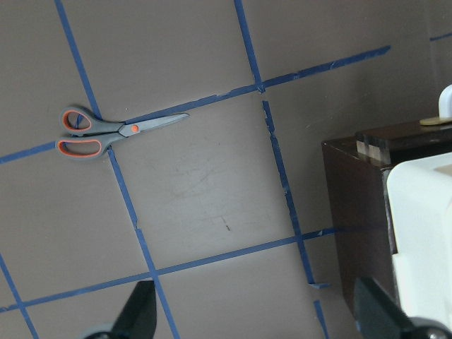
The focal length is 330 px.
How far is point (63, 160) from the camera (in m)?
0.461
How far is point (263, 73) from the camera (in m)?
0.428
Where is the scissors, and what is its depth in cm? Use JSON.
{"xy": [78, 120], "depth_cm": 44.8}
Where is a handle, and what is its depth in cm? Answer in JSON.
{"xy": [102, 140], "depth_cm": 44.8}
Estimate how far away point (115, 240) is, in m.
0.487
